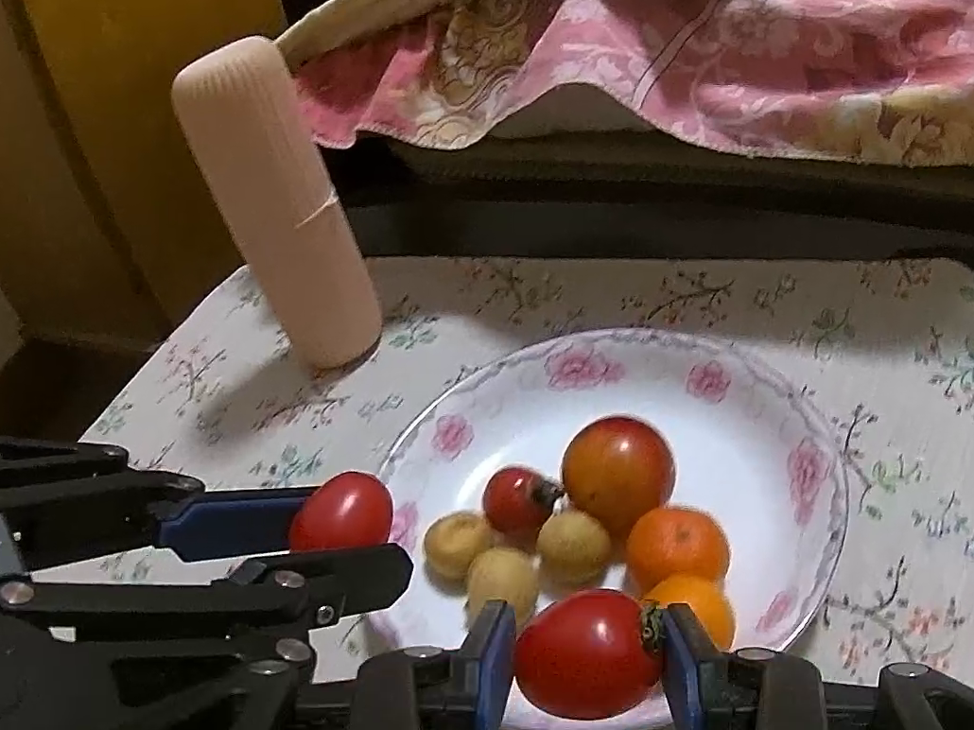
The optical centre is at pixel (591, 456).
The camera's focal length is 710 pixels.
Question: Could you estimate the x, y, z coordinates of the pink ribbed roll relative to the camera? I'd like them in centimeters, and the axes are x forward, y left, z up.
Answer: 26.7, 16.1, 16.5

